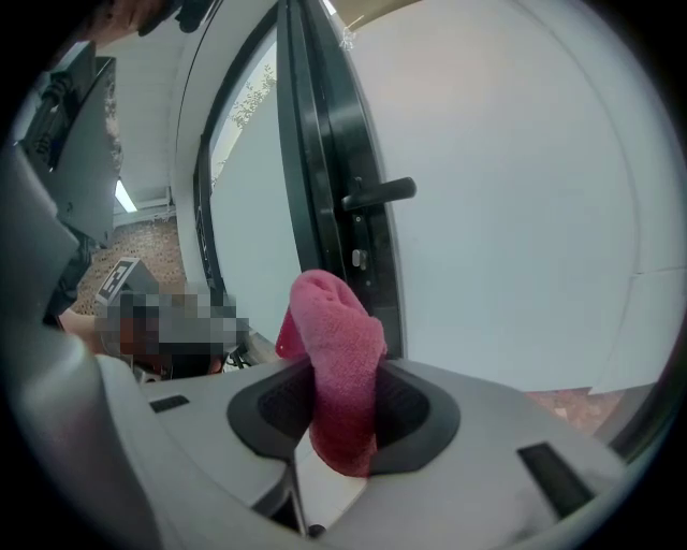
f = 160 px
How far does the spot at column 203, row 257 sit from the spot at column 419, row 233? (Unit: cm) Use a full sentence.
The spot at column 203, row 257 lies at a distance from the spot at column 419, row 233 of about 265.0 centimetres.
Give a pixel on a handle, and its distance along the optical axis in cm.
column 377, row 193, 22.4 centimetres
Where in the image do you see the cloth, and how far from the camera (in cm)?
column 338, row 356, 9.0 centimetres
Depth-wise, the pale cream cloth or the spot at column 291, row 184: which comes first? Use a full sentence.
There isn't a pale cream cloth in this view.
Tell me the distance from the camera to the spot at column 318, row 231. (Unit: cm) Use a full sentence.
By my estimate, the spot at column 318, row 231 is 30.6 centimetres from the camera.
